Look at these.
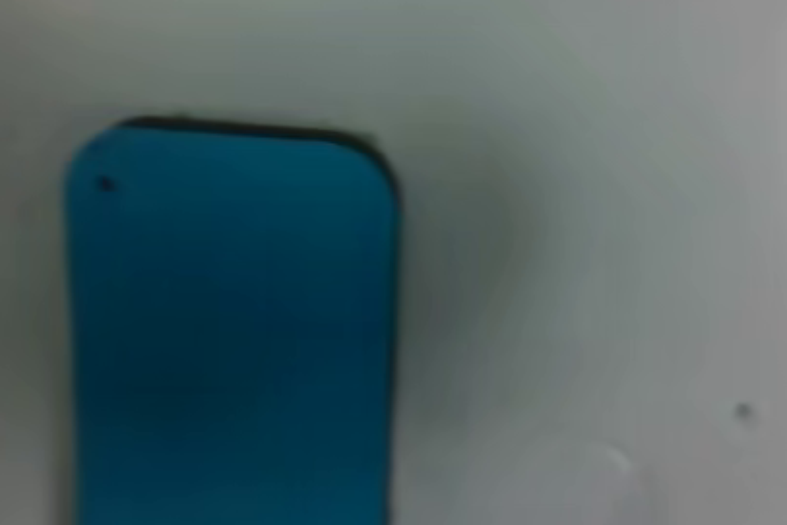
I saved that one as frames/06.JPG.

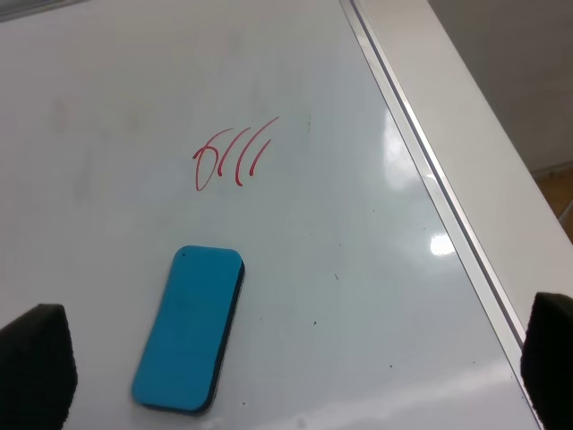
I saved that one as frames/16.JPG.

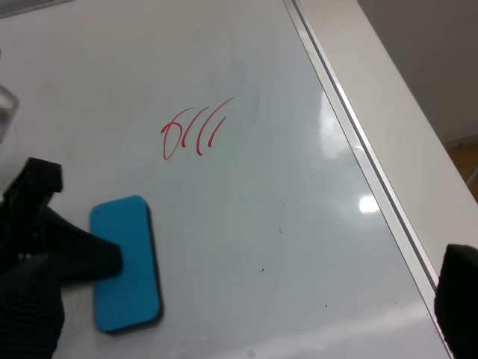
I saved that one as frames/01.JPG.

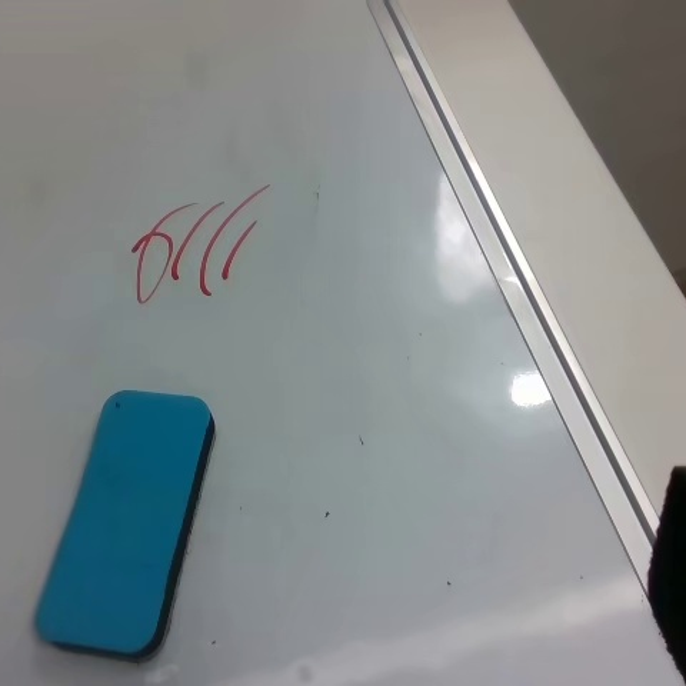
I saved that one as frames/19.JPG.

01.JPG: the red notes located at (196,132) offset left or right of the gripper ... Left: 47 millimetres.
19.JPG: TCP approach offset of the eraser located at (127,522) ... 219 millimetres.
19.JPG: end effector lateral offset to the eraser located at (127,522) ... Left: 66 millimetres.
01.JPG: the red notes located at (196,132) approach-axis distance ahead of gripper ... 365 millimetres.
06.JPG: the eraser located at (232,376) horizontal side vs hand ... Left.
